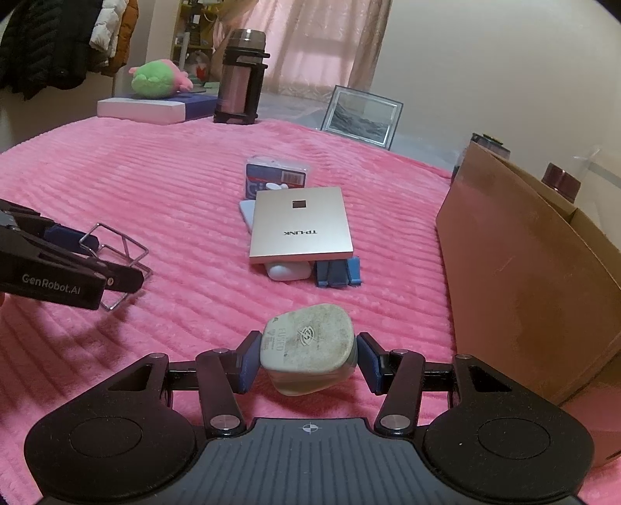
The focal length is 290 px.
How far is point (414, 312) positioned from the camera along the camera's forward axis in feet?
0.79

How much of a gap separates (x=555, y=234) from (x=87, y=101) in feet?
6.30

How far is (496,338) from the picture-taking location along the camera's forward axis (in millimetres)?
151

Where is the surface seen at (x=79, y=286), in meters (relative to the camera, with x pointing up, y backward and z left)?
(-0.009, -0.107, 0.111)

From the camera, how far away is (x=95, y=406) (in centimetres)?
5.0

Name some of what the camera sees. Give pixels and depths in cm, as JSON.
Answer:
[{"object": "cardboard box", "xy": [523, 272], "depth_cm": 14.2}, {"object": "fused plug", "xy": [308, 343], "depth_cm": 12.6}]

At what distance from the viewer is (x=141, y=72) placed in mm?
613

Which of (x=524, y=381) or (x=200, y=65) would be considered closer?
(x=524, y=381)

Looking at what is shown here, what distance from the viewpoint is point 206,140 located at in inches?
21.11

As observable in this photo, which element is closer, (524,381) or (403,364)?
(403,364)

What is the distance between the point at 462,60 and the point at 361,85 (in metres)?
0.89

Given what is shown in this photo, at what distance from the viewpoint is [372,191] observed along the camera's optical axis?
0.44 m

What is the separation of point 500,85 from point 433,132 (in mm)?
455

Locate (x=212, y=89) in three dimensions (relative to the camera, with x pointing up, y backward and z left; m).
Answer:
(1.347, -1.798, 0.739)

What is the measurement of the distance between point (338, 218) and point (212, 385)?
207mm

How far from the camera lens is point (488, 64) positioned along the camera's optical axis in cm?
92.5

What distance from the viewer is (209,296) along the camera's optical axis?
0.21 m

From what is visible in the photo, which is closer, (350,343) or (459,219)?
(350,343)
